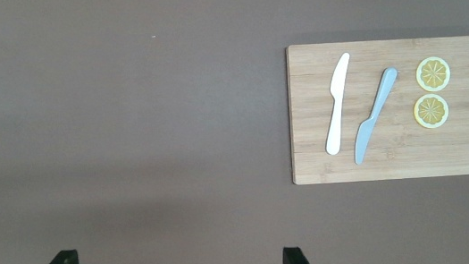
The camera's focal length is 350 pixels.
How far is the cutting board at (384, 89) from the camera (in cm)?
59.9
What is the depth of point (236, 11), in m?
0.59
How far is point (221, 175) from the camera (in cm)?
59.8
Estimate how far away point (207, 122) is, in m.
0.60
